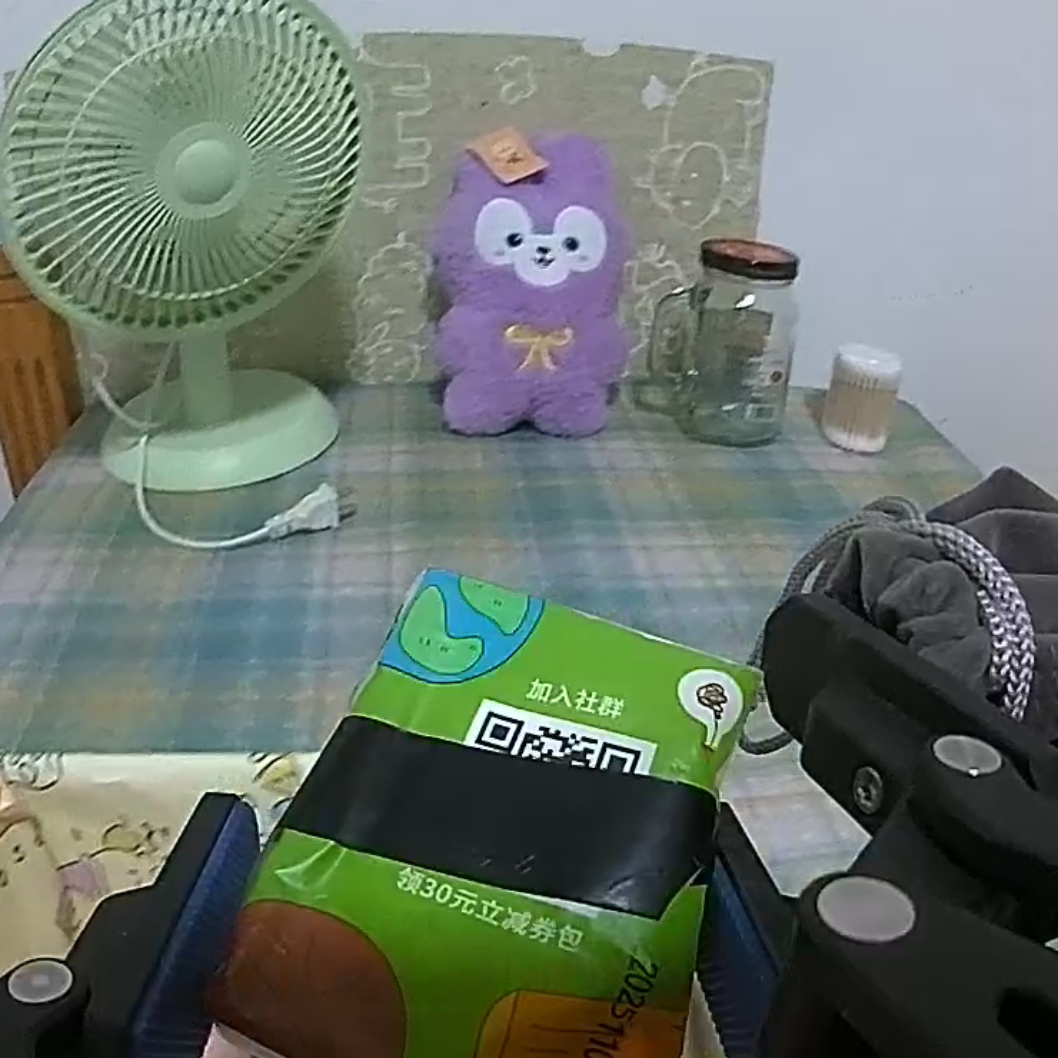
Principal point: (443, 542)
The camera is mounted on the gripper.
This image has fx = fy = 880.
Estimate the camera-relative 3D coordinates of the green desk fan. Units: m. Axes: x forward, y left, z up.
0.396, 0.142, 0.231
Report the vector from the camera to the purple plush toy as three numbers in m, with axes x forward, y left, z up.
0.582, -0.051, 0.164
